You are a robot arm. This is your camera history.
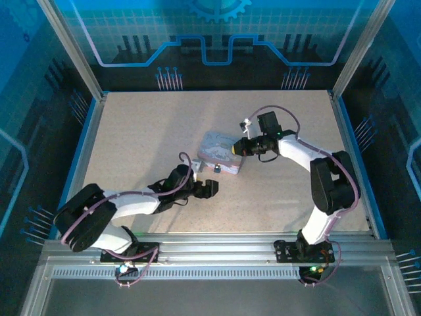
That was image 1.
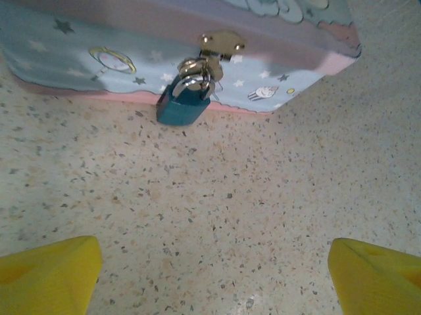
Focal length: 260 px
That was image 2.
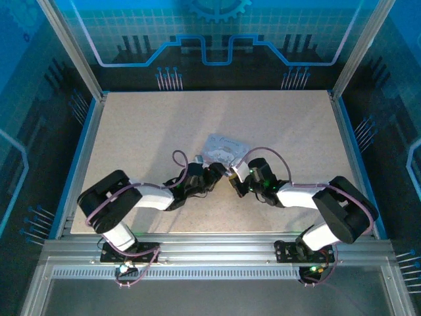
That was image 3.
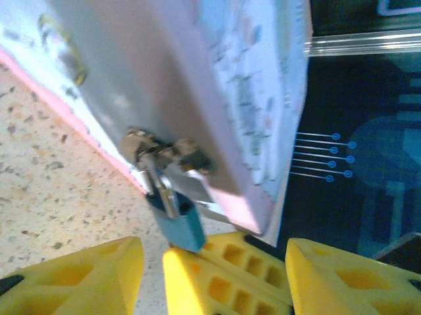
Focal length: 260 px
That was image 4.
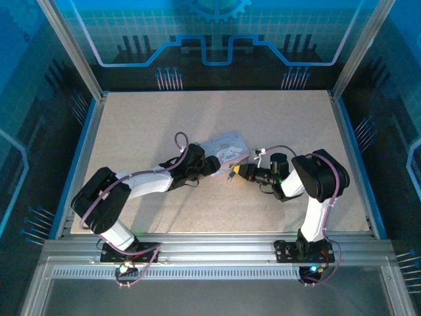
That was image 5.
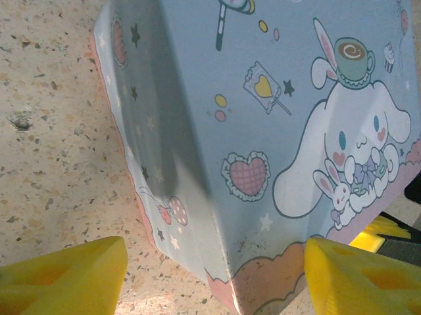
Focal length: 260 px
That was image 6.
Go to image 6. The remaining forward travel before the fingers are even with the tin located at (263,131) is 8 mm.
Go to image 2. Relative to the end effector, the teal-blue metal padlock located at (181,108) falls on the left.
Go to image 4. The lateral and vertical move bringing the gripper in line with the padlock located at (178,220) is 14 mm left and 5 mm up.
